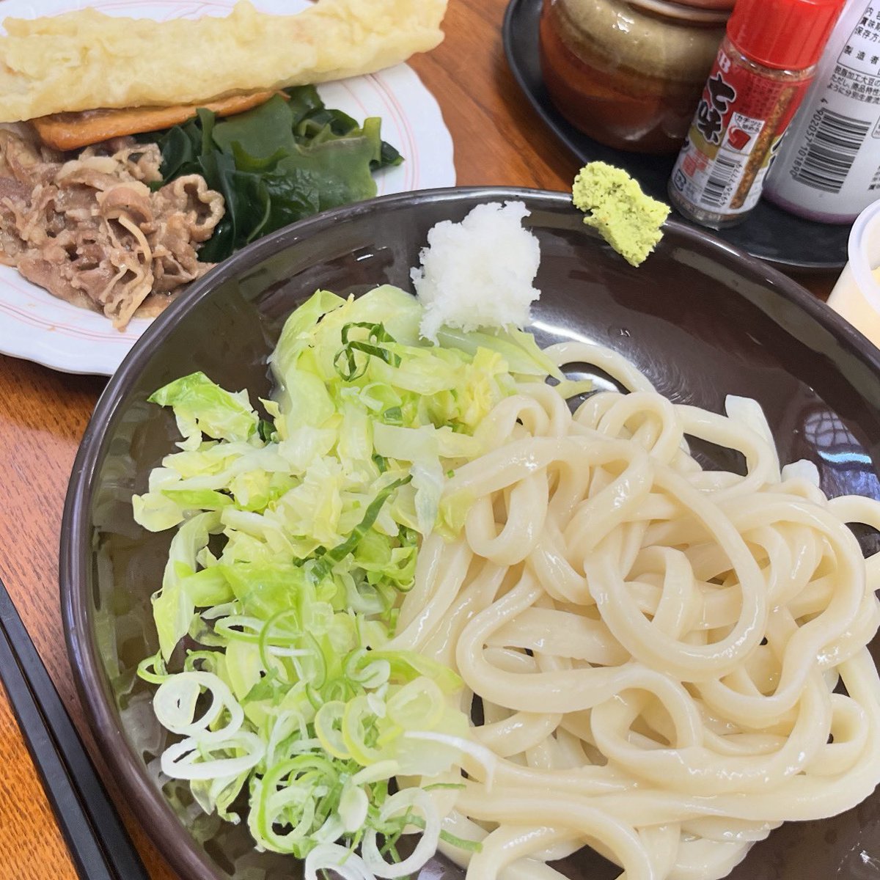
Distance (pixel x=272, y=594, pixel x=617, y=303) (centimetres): 16.1
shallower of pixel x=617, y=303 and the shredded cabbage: shredded cabbage
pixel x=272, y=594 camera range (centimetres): 30.1
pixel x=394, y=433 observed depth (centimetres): 32.7
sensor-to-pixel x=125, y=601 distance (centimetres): 29.5
